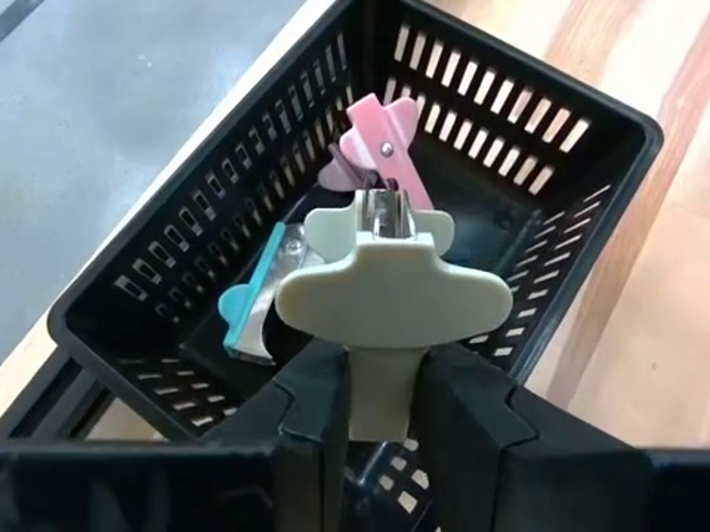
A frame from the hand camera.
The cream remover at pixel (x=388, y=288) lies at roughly 78 mm from the camera.
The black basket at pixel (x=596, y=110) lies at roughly 148 mm from the camera.
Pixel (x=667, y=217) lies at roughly 186 mm from the camera.
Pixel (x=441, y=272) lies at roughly 77 mm from the camera.
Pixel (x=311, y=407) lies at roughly 68 mm from the camera.
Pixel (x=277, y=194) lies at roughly 167 mm from the camera.
